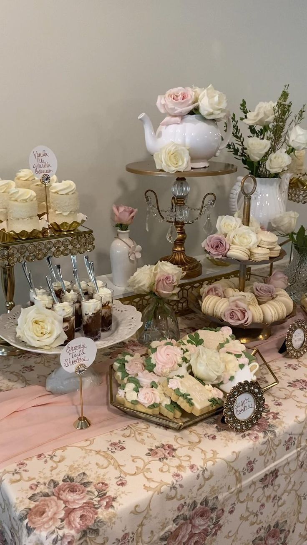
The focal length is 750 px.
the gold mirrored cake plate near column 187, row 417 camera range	1.45 m.
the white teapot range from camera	1.73 m.
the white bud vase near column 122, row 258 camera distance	1.85 m.
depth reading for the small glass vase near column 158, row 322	1.72 m.
